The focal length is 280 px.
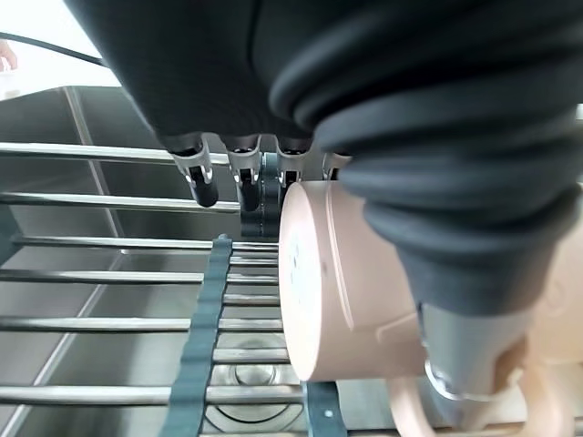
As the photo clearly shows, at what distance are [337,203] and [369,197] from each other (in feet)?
0.081

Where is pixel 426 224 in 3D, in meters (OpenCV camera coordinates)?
(0.027, -0.002, 0.060)

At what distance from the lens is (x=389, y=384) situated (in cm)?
10.5

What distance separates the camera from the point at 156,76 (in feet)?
0.228

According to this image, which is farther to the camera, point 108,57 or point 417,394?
point 417,394

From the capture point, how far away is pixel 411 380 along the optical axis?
0.099 meters

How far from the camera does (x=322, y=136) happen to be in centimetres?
7.0

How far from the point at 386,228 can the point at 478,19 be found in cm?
4.0

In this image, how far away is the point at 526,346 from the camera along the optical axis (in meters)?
0.074

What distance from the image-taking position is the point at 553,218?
0.057 m

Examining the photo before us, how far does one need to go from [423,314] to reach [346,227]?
0.032m

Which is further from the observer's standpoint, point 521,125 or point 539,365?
point 539,365

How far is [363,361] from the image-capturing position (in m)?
0.086

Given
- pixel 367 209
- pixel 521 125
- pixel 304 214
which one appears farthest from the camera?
pixel 304 214

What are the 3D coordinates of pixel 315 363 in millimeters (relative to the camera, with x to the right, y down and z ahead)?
(6, 40, 87)

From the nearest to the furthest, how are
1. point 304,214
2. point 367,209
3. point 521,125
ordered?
point 521,125 → point 367,209 → point 304,214

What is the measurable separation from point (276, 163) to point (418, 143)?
114 millimetres

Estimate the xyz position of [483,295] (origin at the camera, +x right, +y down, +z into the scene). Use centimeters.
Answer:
(4.1, 1.3, 6.2)

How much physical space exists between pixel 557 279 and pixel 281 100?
0.308ft

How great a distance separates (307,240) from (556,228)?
6.1 centimetres

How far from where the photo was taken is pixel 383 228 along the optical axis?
2.66 inches

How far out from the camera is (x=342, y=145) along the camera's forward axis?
0.216 feet

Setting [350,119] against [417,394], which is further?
[417,394]
